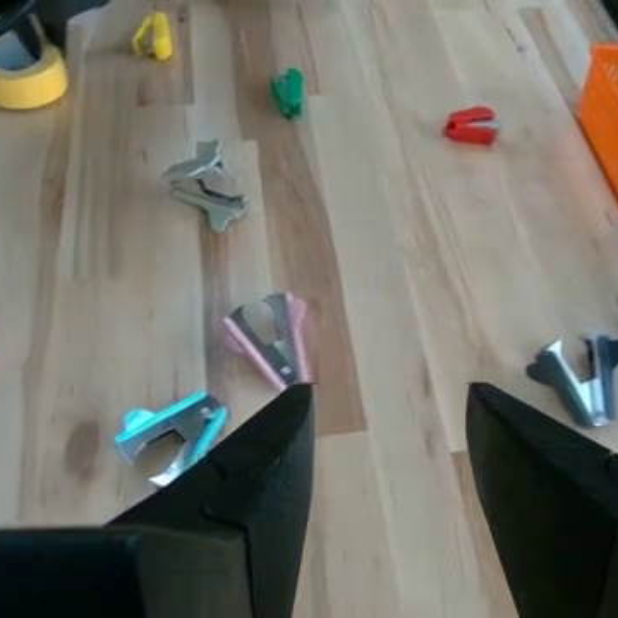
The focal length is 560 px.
<question>From the camera's view, which of the two is not the rightmost: the pink staple remover at 278,357 or the yellow tape roll at 16,83?</question>
<answer>The yellow tape roll.</answer>
<question>From the wrist camera's view, which side of the yellow tape roll at 16,83 faces away from the gripper: right or left?</question>
<answer>Left.</answer>
<question>Is 'go left' good advice for getting the gripper to the pink staple remover at 278,357, judging by the camera view?</question>
<answer>Yes.</answer>
